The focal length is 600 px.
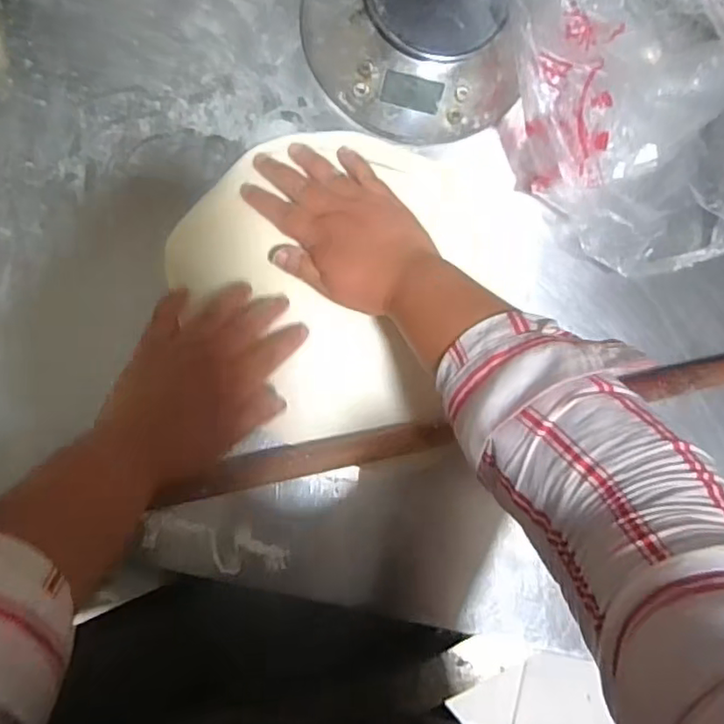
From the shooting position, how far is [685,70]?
0.489 m

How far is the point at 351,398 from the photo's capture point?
0.481 m

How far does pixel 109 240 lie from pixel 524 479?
1.132 feet

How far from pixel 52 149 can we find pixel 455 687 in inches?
22.13

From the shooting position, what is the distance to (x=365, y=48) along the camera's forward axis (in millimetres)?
445

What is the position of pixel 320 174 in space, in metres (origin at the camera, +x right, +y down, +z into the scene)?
(-0.032, -0.145, 0.457)

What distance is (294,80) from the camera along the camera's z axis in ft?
1.571

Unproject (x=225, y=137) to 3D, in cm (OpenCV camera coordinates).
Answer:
(-10.9, -18.0, 47.2)

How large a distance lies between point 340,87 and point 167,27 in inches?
5.77

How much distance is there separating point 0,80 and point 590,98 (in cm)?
45.1

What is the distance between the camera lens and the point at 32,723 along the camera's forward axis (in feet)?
0.956

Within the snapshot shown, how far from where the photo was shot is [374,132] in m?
0.482

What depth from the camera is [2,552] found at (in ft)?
0.959

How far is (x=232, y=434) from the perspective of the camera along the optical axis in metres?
0.420

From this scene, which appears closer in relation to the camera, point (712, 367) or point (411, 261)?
point (411, 261)

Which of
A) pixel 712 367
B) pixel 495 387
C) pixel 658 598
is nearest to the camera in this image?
pixel 658 598

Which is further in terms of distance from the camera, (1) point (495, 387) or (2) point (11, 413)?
(2) point (11, 413)

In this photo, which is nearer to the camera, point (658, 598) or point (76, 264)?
point (658, 598)

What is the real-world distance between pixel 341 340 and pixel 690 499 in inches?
11.40

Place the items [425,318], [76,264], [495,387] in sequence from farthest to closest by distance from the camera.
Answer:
[76,264] > [425,318] > [495,387]

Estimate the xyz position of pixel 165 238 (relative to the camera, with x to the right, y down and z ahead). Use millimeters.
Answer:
(-151, -95, 456)

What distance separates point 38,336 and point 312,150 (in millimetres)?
254

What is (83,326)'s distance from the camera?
45.5 centimetres
